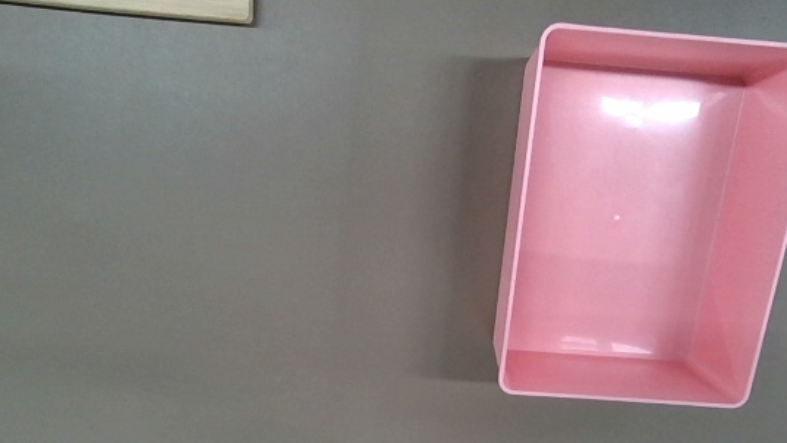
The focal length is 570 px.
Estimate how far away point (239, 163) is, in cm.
57.3
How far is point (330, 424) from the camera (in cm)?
64.6
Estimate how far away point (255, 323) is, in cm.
61.6
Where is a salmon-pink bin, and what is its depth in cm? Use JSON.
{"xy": [664, 143], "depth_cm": 56.9}
